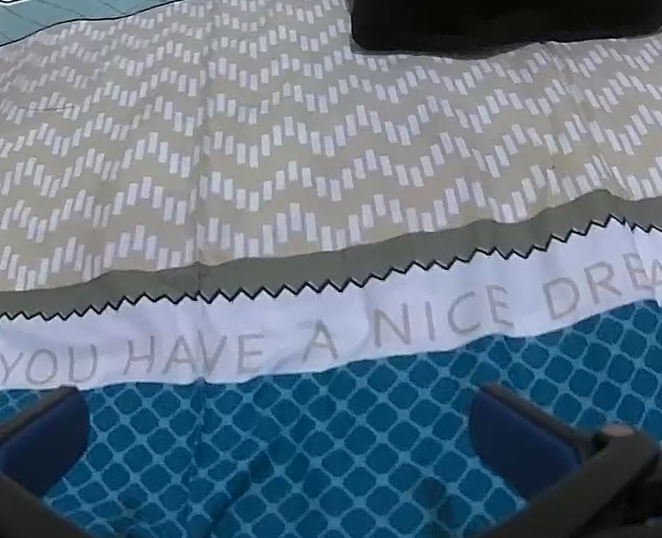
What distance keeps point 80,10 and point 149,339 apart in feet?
1.117

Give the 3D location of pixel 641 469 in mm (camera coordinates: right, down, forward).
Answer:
(48, 31, 81)

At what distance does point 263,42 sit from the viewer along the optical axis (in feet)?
1.246

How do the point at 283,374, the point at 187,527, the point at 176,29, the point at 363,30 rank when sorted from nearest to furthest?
the point at 187,527 < the point at 283,374 < the point at 363,30 < the point at 176,29

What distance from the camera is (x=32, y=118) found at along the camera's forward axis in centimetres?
35.7

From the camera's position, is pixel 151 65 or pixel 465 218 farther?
pixel 151 65

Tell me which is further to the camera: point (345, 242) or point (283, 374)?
point (345, 242)

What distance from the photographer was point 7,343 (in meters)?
0.257

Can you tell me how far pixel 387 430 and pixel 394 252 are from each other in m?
0.084

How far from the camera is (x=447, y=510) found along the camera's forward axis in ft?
0.626

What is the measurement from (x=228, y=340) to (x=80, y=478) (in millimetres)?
84

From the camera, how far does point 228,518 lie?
20.0 cm

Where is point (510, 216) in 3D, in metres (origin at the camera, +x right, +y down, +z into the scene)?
(0.083, -0.024, 0.273)

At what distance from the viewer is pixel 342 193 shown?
29.4cm

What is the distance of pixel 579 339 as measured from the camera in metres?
0.225

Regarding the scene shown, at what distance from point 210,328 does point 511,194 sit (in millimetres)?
153

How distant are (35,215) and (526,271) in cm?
25.4

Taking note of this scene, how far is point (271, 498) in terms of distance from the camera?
8.01 inches

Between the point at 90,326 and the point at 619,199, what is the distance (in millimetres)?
253

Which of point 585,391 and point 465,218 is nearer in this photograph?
point 585,391

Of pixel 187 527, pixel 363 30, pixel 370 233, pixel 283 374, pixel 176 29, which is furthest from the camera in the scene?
pixel 176 29

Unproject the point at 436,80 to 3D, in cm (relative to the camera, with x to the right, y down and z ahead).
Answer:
(6.2, -10.9, 33.8)

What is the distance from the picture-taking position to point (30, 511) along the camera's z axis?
68 millimetres
